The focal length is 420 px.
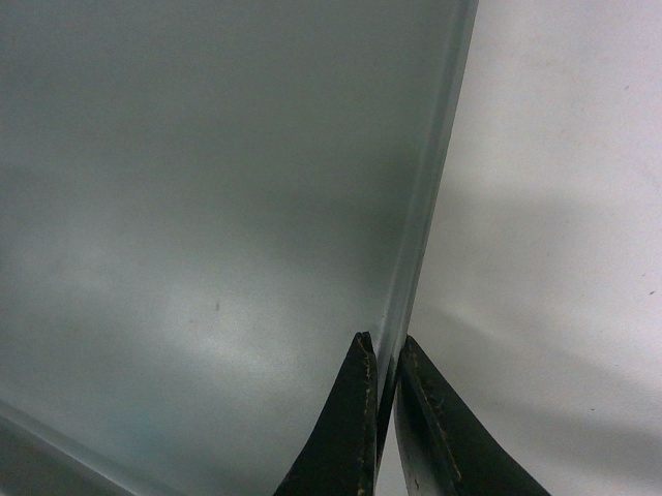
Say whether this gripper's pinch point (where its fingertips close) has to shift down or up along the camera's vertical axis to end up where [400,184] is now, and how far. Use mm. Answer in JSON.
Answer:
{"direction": "up", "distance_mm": 42}

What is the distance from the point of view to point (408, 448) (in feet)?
0.256

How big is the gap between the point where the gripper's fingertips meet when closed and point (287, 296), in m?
0.031

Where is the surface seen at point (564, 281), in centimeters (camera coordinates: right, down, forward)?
(7.4, 0.9, 13.7)

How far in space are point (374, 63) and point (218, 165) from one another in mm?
61

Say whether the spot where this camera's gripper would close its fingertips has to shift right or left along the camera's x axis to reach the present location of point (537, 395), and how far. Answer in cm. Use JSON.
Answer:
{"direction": "right", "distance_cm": 5.5}

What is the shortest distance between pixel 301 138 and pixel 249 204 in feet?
0.086

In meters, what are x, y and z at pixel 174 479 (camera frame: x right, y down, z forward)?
(-0.047, 0.064, 0.117)

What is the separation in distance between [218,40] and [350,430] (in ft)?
0.487

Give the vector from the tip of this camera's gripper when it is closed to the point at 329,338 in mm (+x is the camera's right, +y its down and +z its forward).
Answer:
(-11, -1, 10)

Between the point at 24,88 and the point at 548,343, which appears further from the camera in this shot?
the point at 24,88

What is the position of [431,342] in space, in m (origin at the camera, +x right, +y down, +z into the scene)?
(0.029, 0.028, 0.131)

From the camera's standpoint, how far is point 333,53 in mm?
136

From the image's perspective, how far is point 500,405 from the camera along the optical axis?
137 mm

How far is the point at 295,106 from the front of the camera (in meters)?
0.136

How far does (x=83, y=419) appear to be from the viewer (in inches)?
5.28

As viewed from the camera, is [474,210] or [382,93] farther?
[474,210]

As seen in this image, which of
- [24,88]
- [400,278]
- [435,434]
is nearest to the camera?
[435,434]

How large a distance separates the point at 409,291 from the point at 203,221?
71mm

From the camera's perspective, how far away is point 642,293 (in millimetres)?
135

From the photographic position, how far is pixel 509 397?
0.136 meters

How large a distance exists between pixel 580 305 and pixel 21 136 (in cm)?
22.9

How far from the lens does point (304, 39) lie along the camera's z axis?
14.2cm

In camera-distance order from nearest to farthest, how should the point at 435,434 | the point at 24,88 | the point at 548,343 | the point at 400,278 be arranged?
the point at 435,434 → the point at 400,278 → the point at 548,343 → the point at 24,88

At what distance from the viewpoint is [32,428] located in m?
0.141

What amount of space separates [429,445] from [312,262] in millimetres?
61
